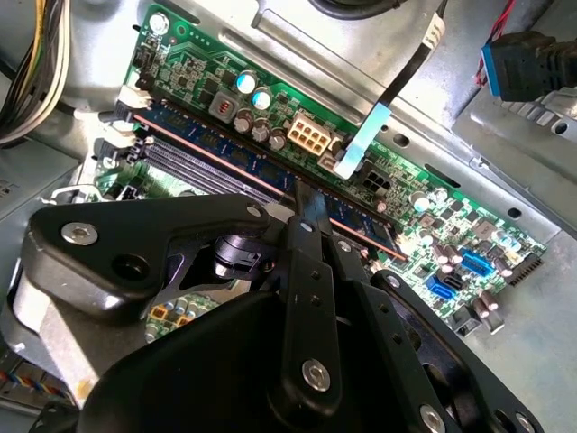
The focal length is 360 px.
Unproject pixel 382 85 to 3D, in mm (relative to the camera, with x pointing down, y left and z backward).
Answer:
(-66, -48, -178)

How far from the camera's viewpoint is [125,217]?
8.1 cm

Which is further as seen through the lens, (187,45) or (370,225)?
(370,225)

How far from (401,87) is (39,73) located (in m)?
0.165

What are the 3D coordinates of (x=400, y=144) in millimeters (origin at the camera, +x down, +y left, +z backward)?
(-38, -60, -188)

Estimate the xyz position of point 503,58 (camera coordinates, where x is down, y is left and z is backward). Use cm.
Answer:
(-5.7, -7.9, -12.8)

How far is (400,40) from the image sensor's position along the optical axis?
0.549 ft

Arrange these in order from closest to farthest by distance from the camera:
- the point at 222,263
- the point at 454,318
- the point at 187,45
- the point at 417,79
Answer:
the point at 222,263, the point at 187,45, the point at 417,79, the point at 454,318

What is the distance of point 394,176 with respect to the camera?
0.187 meters

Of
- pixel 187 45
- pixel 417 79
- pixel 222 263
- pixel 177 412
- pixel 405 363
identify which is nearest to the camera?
pixel 177 412

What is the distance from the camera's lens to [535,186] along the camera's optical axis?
0.122 metres

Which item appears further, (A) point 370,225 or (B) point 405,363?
(A) point 370,225

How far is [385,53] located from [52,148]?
0.590 ft

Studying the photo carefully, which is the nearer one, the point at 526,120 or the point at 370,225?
the point at 526,120

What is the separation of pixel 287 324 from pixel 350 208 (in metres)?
0.115

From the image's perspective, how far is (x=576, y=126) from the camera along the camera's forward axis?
4.52 inches

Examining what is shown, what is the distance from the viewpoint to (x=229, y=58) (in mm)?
159

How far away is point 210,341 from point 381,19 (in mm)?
160

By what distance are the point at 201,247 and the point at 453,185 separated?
154 millimetres

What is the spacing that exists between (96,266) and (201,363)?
2.6 centimetres

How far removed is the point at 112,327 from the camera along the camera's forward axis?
6.6cm

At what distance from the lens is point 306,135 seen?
0.163m

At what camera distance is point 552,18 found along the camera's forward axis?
0.151 metres
